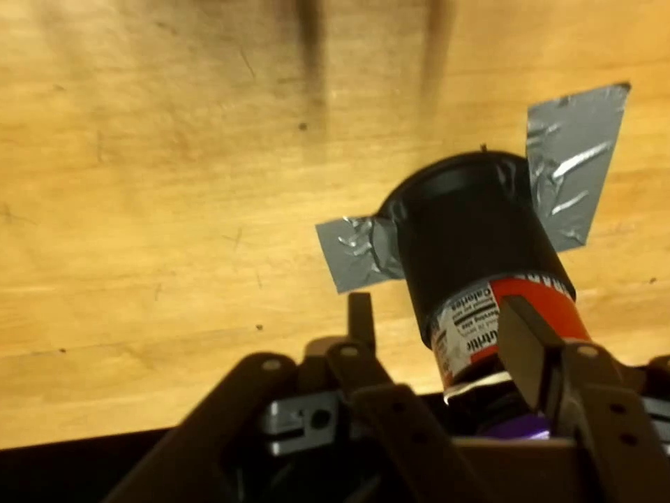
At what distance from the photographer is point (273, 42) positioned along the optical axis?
0.677 feet

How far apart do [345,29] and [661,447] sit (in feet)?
0.59

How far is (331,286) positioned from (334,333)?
0.06 meters

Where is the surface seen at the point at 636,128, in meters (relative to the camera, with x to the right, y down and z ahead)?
(0.159, -0.065, 0.268)

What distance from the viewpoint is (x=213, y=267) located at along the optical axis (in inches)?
12.34

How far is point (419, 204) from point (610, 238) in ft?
0.53

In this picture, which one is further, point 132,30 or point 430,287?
point 430,287

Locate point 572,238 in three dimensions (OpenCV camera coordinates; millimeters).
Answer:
(159, -9, 339)

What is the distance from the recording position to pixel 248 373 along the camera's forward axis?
0.376 feet

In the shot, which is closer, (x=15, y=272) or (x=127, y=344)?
(x=15, y=272)

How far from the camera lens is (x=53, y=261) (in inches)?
11.47

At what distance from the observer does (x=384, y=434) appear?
0.09 meters

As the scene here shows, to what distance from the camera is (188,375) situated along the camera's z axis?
16.39 inches

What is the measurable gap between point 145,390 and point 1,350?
11.3 cm

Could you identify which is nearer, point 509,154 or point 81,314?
point 509,154

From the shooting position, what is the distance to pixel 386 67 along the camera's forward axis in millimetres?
222

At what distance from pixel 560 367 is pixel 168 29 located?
0.591 feet

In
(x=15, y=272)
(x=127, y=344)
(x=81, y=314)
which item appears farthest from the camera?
(x=127, y=344)

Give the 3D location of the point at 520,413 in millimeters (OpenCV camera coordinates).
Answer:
(71, 62, 195)

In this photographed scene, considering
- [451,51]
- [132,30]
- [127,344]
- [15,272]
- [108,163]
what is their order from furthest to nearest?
[127,344]
[15,272]
[108,163]
[451,51]
[132,30]

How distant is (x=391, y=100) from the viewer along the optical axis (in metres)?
0.23

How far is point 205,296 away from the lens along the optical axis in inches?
13.22

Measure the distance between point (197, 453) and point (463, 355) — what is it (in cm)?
14.8
